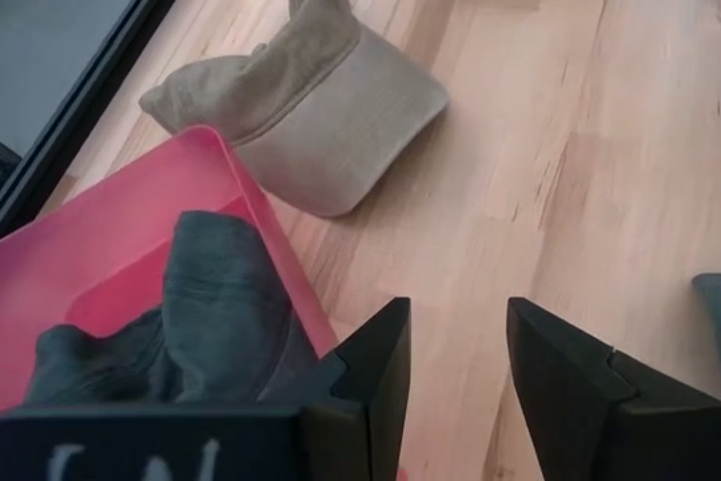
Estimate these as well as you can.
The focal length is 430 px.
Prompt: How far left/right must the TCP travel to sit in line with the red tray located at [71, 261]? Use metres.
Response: 0.250 to the left

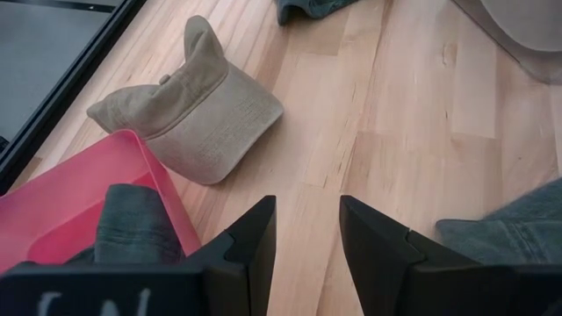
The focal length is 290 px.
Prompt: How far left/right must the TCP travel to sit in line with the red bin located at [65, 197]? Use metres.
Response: 0.240 to the left

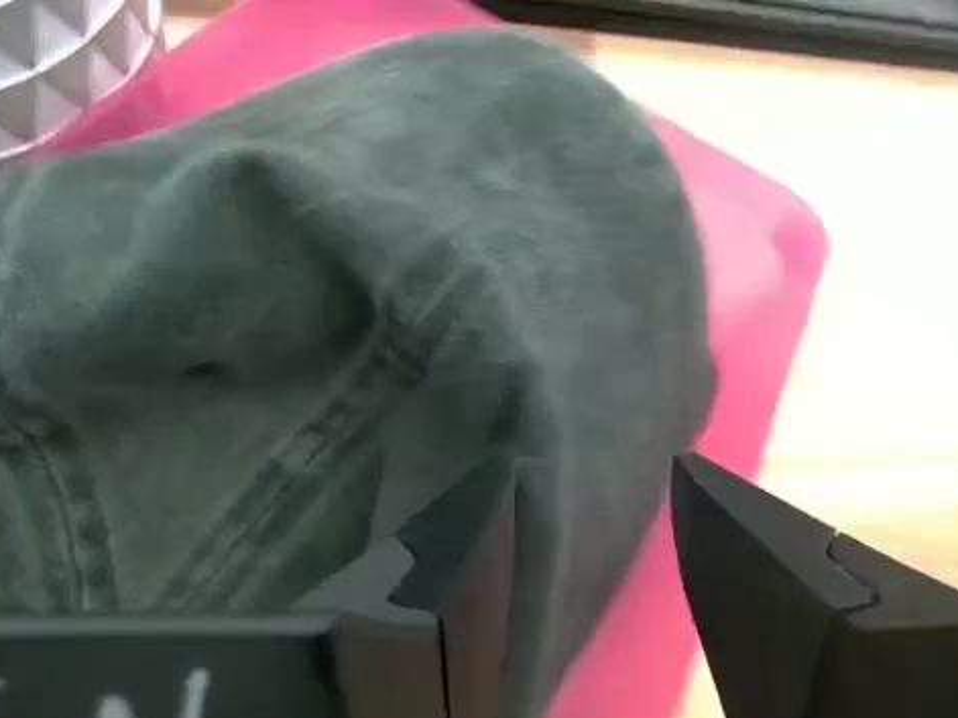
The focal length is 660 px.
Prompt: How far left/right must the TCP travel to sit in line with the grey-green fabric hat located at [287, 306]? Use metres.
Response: 0.063 to the left

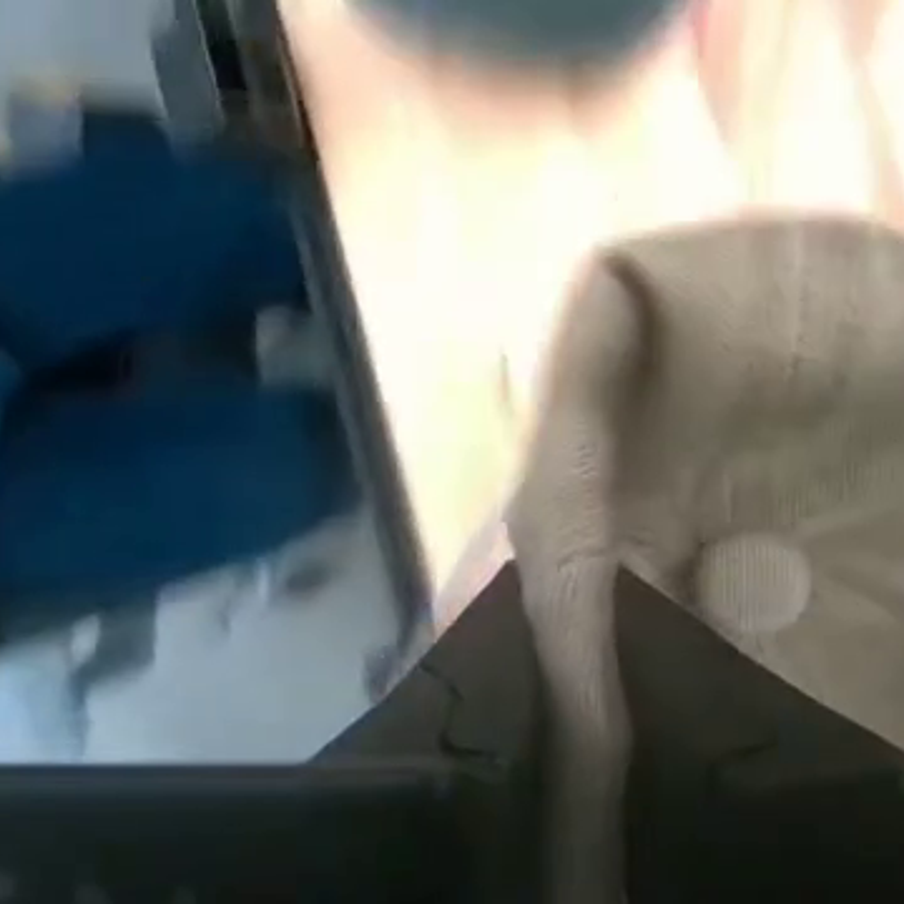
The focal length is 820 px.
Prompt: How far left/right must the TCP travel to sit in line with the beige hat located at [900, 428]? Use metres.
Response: 0.081 to the right

